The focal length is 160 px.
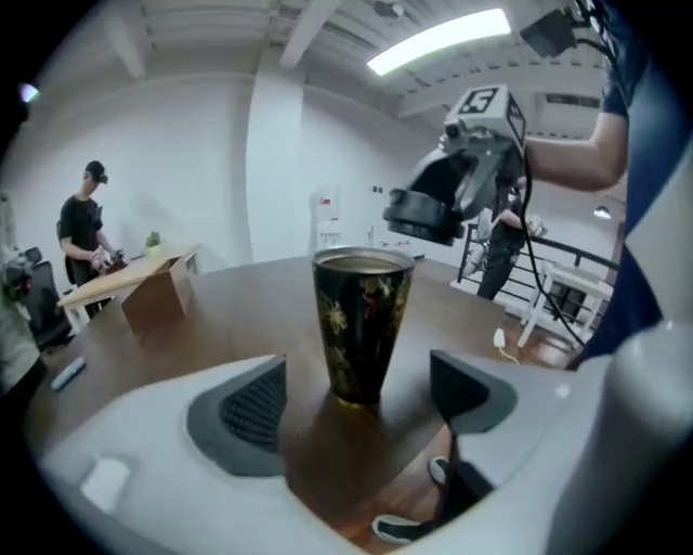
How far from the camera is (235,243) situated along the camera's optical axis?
58.12 inches

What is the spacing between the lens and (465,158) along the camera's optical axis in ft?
0.456

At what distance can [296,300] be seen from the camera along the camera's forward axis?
0.387 metres

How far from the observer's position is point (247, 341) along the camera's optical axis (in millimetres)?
243

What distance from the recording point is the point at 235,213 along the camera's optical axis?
1.384 metres

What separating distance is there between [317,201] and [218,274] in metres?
1.458

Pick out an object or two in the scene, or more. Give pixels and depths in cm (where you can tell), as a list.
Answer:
- travel cup (363, 326): 12.1 cm
- lid (425, 216)

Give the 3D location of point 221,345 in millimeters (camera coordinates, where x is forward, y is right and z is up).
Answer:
(226, -227, -125)

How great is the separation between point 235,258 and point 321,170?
139.7cm

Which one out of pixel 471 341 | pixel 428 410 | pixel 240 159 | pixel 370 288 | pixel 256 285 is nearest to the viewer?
pixel 370 288

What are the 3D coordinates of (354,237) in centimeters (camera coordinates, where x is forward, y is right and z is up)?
(230.4, 4.0, 51.7)

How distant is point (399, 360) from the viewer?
0.743 feet

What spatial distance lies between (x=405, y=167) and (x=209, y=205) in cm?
277.4

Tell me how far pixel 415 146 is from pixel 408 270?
10.772ft

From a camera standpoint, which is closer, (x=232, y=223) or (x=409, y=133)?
(x=232, y=223)

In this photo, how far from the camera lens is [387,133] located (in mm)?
1972

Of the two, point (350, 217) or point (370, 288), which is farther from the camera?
point (350, 217)

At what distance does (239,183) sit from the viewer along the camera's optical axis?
1.312m
